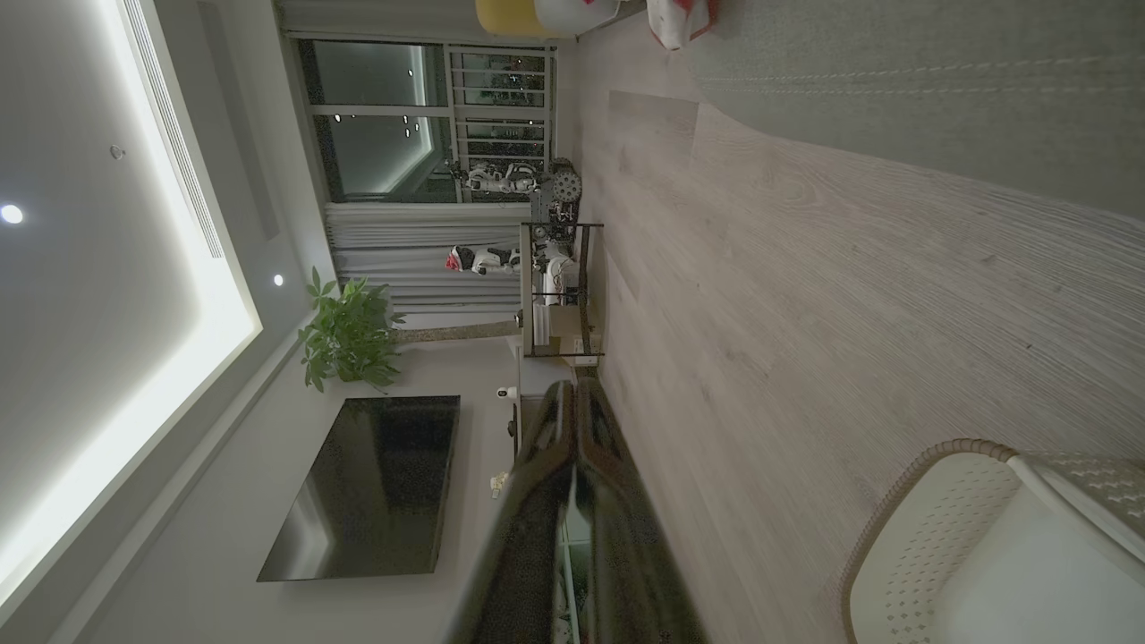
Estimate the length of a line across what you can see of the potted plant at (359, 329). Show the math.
True size ≈ 82.1 cm
Edges: (303, 328), (395, 331)
Apparent size = √((395 − 303)² + (331 − 328)²) = 92 px
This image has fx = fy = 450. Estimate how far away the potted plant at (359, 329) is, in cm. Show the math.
Distance = focal length × true size ÷ apparent size = 450 × 82.1 ÷ 92 = 401.6 cm
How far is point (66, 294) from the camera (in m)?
2.16
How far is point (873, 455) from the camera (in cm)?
63.5
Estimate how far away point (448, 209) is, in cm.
390.4
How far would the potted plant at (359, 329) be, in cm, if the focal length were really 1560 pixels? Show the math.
Distance = focal length × true size ÷ apparent size = 1560 × 82.1 ÷ 92 = 1392.1 cm
